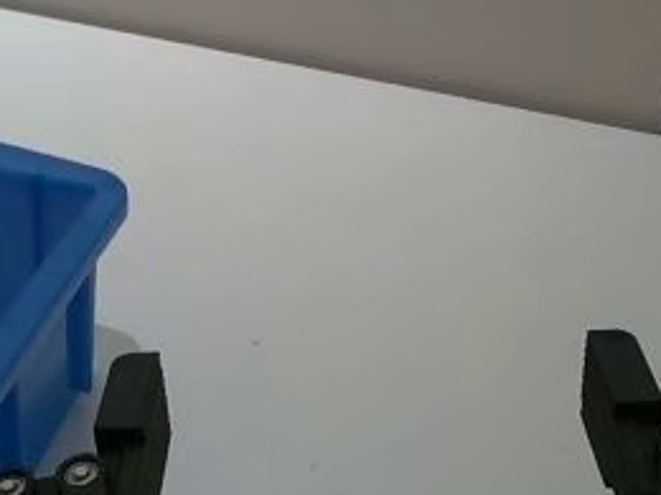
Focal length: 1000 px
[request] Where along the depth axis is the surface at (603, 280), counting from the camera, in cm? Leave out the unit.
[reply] 42.1
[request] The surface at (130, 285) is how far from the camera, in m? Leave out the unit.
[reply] 0.385
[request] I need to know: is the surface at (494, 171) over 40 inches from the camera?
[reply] No.
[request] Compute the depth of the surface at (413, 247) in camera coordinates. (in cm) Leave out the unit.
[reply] 42.4
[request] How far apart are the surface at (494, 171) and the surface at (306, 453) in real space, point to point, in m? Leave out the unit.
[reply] 0.194
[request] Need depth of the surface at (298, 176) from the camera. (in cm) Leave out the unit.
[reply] 45.3
